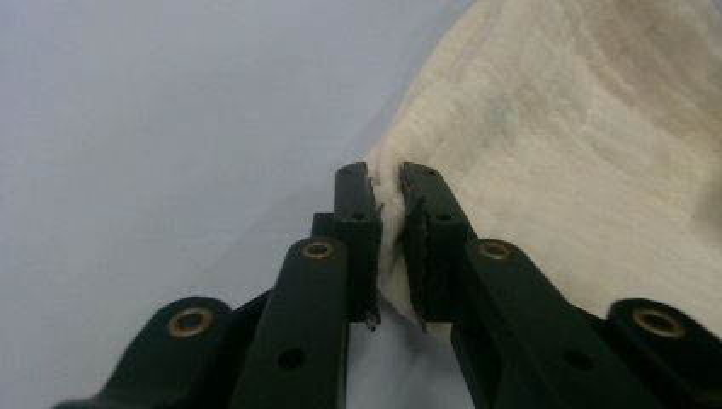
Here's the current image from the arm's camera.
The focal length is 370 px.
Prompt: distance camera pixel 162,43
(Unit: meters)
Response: 0.134 m

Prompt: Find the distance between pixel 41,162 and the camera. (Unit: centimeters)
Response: 10.9 cm

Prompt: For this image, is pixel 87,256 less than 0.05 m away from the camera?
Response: no

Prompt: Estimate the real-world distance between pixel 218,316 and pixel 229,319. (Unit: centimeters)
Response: 0.2 cm

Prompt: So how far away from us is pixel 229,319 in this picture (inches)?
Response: 2.4 in

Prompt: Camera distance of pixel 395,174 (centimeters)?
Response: 10.6 cm

